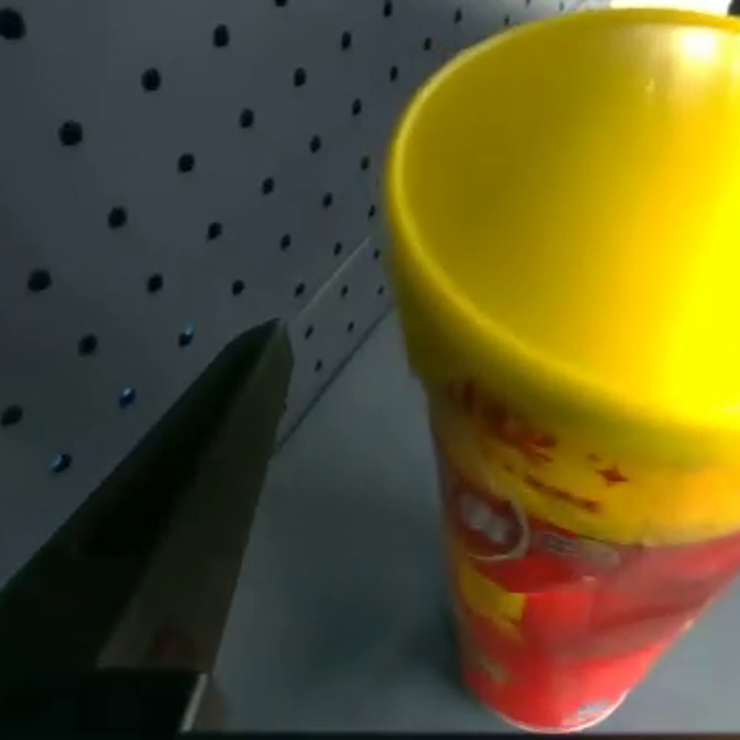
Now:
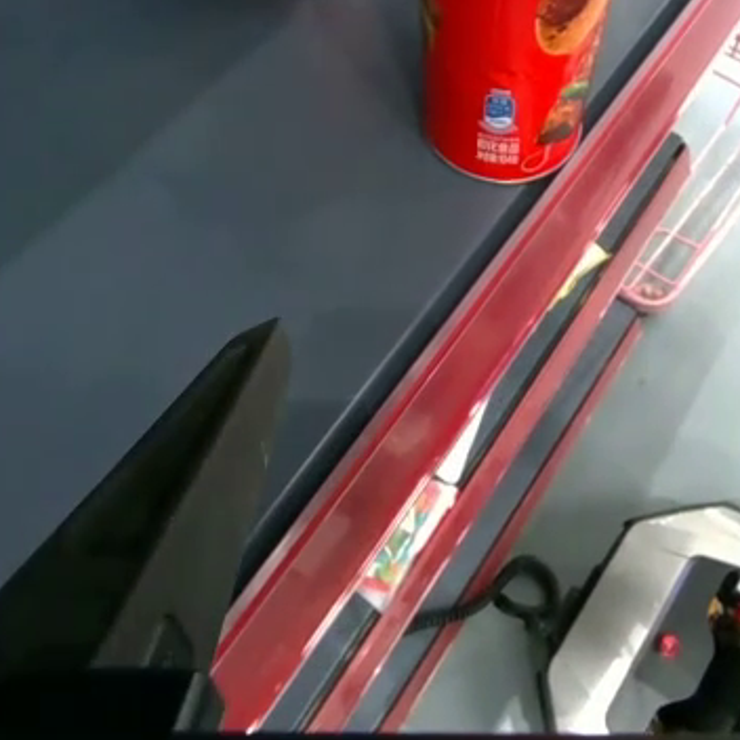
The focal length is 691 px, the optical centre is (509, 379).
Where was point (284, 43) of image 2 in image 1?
out of view
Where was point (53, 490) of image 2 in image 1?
out of view
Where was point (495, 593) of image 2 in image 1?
out of view
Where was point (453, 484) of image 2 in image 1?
out of view
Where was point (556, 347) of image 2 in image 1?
out of view
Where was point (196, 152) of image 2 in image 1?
out of view
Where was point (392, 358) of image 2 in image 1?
out of view
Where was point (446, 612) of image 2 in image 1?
out of view
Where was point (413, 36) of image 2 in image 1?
out of view
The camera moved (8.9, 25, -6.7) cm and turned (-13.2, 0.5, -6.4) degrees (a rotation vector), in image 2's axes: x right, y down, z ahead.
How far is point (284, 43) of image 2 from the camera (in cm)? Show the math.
In image 1: out of view, so can't triangulate
Estimated depth ≈ 30.8 cm
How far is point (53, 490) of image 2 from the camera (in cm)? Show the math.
In image 1: out of view, so can't triangulate
Estimated depth ≈ 22.4 cm
